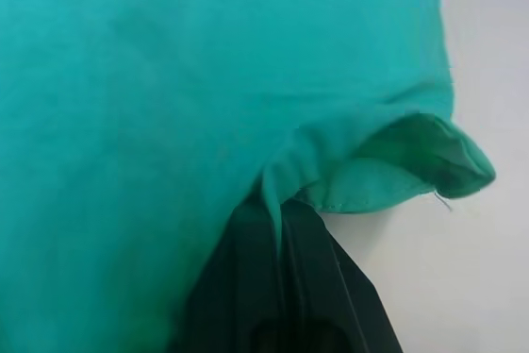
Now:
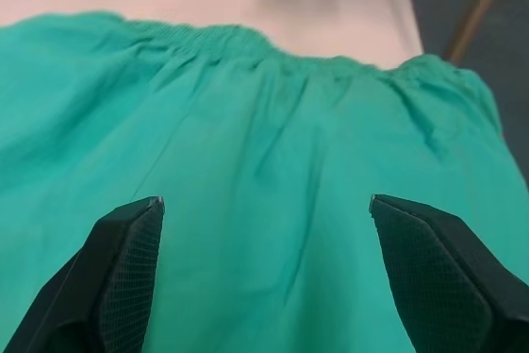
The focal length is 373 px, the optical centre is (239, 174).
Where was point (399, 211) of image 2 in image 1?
on the gripper
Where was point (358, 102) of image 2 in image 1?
out of view
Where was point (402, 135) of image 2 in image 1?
out of view
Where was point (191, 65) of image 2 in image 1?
out of view
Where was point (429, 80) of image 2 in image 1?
out of view
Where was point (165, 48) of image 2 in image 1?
out of view
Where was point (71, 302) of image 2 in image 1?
on the gripper
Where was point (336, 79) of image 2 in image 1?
out of view
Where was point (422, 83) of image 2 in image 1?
out of view
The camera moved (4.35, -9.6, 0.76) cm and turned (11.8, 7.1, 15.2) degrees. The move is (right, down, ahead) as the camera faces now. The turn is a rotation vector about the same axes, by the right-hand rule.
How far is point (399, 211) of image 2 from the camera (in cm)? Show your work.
Match in image 1: it moves with the camera, so can't triangulate
Estimated depth ~ 8.8 cm
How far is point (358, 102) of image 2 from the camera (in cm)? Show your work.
Match in image 1: out of view, so can't triangulate
Estimated depth ~ 20.0 cm
